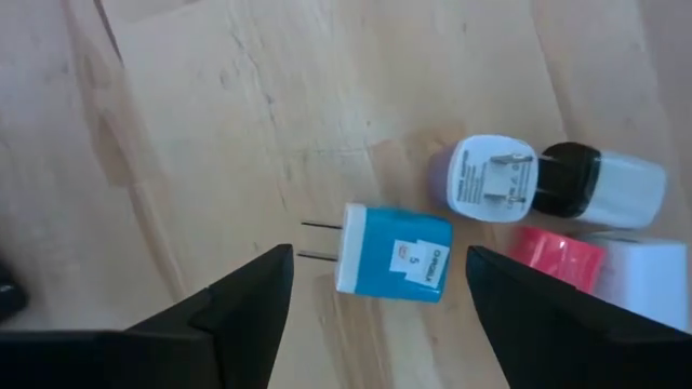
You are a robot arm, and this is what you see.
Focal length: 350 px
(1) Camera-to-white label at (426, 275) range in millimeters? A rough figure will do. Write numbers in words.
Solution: One hundred thirty millimetres
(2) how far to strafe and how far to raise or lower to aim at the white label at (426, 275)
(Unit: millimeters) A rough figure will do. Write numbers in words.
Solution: Right by nineteen millimetres; down by seventeen millimetres
